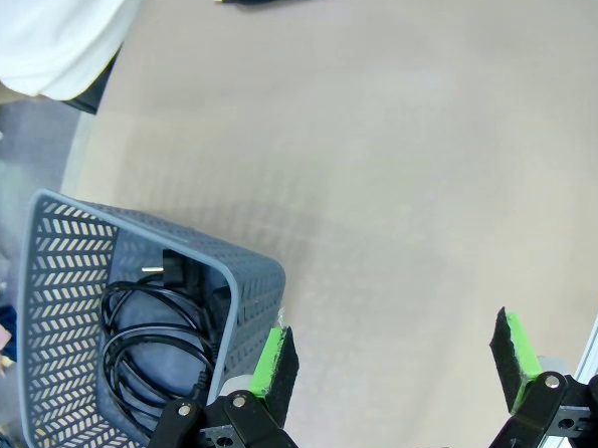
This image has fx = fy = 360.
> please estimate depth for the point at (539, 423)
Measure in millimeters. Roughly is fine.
66 mm
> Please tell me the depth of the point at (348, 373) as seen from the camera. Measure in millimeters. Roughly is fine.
314 mm
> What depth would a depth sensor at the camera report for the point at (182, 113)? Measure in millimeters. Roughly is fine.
363 mm
